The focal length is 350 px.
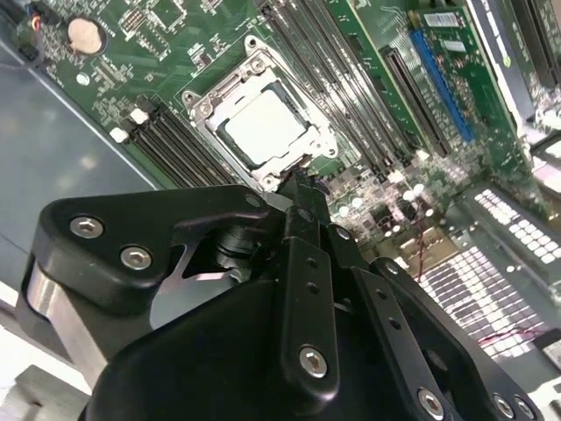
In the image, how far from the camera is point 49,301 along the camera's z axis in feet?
0.235

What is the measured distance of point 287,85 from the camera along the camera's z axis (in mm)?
234

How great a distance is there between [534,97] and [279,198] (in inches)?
8.74

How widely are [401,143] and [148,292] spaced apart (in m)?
0.229

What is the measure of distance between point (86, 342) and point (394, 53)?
231 mm

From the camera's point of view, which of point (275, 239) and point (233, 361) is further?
point (275, 239)

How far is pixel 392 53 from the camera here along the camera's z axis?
22.2 cm

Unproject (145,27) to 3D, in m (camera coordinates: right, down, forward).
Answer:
(-0.083, -0.113, 0.215)

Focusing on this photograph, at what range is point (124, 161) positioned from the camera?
249 mm

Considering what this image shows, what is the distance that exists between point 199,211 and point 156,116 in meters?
0.162

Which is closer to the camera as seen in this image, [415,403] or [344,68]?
[415,403]

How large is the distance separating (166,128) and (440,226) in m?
0.229

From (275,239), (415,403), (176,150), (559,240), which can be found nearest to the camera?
(415,403)

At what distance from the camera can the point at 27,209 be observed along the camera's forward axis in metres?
0.160

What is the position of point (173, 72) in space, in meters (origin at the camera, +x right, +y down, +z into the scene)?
(-0.069, -0.090, 0.229)

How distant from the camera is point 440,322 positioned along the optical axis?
3.84 inches

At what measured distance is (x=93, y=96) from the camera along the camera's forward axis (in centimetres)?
23.4

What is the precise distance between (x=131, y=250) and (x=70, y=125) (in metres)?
0.193

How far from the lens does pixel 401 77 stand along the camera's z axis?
0.230 meters

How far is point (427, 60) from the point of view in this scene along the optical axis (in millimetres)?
222

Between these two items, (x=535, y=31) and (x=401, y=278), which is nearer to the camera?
(x=401, y=278)

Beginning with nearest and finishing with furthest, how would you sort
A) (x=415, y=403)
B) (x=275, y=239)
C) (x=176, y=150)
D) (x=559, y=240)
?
(x=415, y=403)
(x=275, y=239)
(x=559, y=240)
(x=176, y=150)

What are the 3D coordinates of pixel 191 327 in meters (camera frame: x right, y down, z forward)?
(-0.017, 0.023, 0.066)
